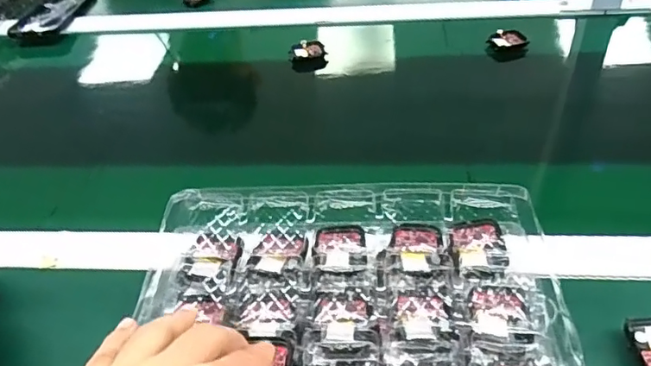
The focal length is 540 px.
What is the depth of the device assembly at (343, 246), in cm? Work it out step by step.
Edge pixels: (313, 248), (366, 248)
True size: about 3.8 cm
Size in the image = 366 - 313 = 53 px
Distance = focal length * true size / size in the image = 540 * 3.8 / 53 = 38.7 cm
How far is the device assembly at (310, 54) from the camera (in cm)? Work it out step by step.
Edge pixels: (288, 53), (327, 53)
True size: about 5.3 cm
Size in the image = 327 - 288 = 39 px
Distance = focal length * true size / size in the image = 540 * 5.3 / 39 = 73.4 cm
